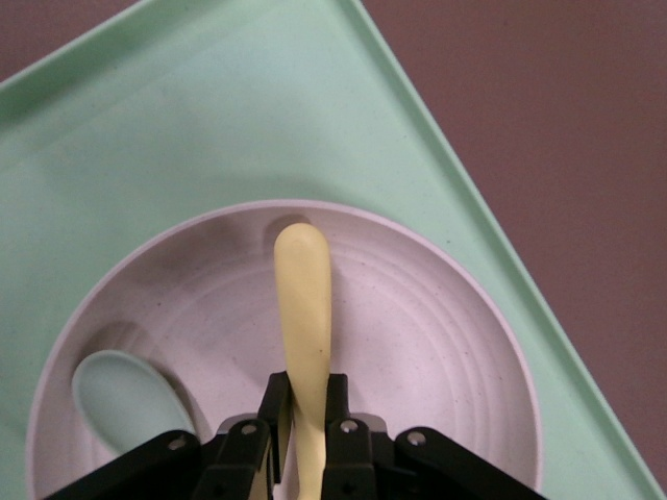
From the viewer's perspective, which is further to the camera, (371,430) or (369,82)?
(369,82)

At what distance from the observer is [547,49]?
18.9cm

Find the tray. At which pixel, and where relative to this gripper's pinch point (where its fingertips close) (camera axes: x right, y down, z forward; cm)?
[208, 115], offset (-4.5, -12.0, 1.3)

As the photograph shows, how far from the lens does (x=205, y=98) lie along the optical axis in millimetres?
177

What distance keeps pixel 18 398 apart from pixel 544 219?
24.7cm

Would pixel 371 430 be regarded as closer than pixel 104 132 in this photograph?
Yes

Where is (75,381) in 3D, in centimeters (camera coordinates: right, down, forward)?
(-9.9, 4.9, 15.2)

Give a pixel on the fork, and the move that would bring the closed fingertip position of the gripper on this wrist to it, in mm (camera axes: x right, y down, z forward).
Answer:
[302,293], offset (-1, -45, -21)

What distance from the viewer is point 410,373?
179 mm

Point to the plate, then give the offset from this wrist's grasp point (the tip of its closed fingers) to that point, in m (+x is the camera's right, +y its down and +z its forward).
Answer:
[438, 344], offset (0.056, -0.019, 0.013)

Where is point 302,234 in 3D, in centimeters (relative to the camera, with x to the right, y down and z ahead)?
(-1.1, -0.6, 13.8)

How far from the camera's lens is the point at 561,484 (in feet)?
0.603

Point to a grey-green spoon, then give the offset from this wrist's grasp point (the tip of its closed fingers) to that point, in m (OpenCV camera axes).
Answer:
(121, 402), offset (-0.075, 0.000, -0.005)

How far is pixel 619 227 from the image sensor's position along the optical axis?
19.0cm

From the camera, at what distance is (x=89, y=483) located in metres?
0.095

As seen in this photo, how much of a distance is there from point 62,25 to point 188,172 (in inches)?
3.41

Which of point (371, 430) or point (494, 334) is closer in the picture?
point (371, 430)

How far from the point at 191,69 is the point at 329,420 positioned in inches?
6.14

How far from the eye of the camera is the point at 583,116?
0.190 metres

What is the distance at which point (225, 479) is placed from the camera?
9.0cm

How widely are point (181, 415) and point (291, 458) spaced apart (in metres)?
0.049
